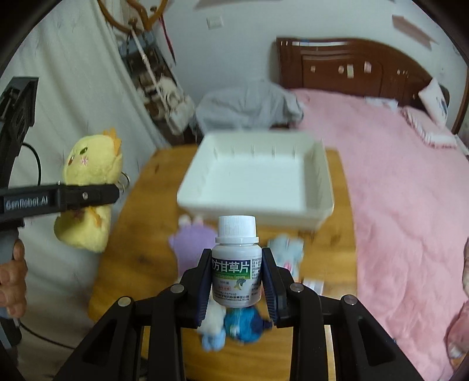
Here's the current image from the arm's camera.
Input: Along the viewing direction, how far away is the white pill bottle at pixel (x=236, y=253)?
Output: around 3.8 inches
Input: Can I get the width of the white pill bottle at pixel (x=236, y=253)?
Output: around 1.1 inches
